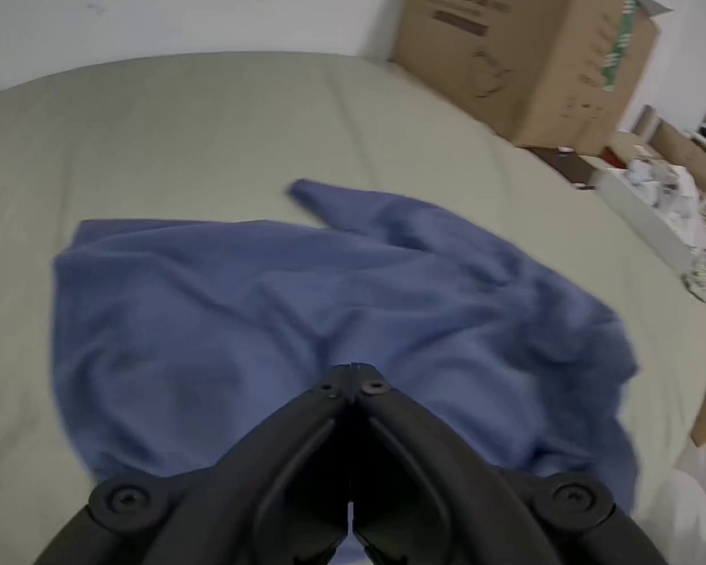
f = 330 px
distance from camera to the large cardboard box at (512, 42)?
[A] 29 centimetres [B] 52 centimetres [C] 16 centimetres
B
More than 10 centimetres between the camera and the crumpled blue short-sleeved shirt at (274, 316)?
[A] No [B] Yes
B
dist the crumpled blue short-sleeved shirt at (274, 316) to the surface at (468, 164)?
[A] 148 centimetres [B] 41 centimetres [C] 78 centimetres [D] 22 centimetres
B
